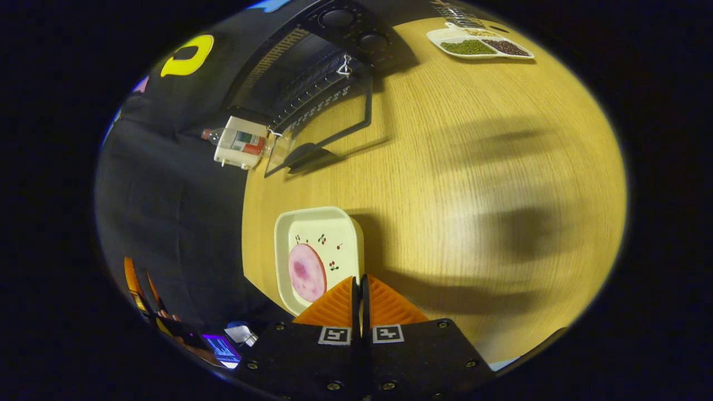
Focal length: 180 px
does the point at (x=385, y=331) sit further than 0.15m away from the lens No.
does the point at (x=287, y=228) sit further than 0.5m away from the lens No.
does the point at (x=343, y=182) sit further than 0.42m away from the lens No.
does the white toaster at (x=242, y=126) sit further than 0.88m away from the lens No.
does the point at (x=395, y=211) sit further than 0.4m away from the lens No.
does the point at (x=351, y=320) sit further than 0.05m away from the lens Yes.
